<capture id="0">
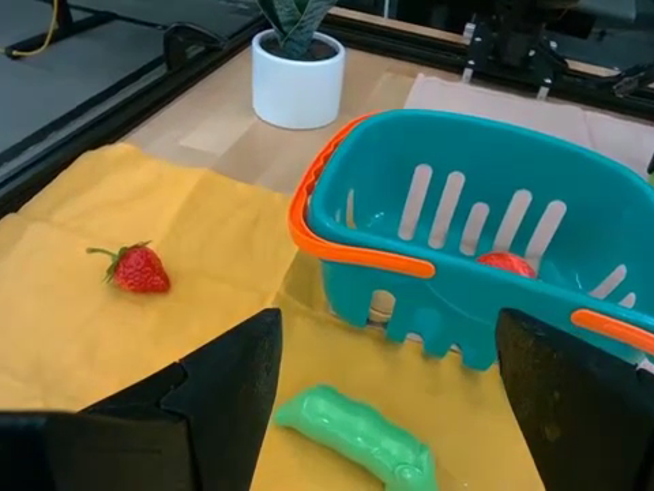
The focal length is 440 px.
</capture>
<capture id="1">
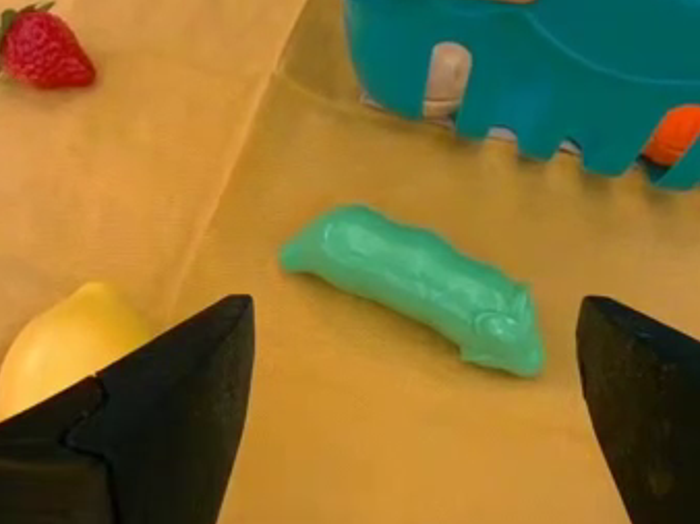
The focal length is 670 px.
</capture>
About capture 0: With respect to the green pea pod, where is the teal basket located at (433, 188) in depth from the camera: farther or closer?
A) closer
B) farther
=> B
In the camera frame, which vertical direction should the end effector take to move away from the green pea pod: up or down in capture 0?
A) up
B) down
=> A
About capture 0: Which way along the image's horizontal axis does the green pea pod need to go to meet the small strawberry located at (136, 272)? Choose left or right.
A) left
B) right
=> A
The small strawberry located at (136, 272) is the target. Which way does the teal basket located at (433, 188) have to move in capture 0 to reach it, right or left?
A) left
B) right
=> A
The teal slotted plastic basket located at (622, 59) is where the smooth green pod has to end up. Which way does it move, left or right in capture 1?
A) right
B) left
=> A
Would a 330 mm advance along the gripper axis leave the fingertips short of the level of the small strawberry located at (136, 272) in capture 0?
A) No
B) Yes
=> A
